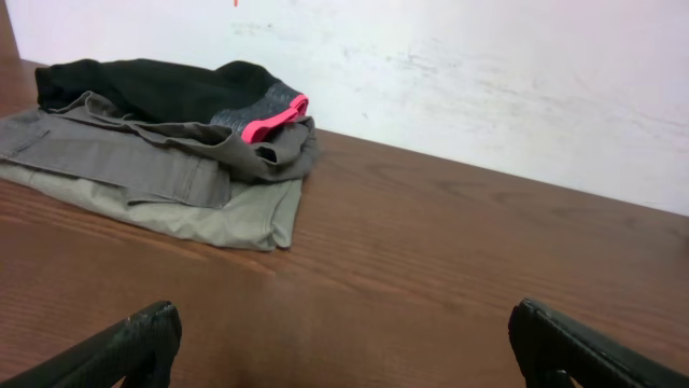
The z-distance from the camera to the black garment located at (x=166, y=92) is 14.6in.
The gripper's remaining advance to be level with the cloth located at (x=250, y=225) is 7.8in.
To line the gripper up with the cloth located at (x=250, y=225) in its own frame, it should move 3.4in left and 3.6in down.
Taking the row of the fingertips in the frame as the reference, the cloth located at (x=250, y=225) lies above it.
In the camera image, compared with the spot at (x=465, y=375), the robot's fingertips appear higher.
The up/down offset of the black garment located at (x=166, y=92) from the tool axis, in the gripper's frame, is 0.3in up.
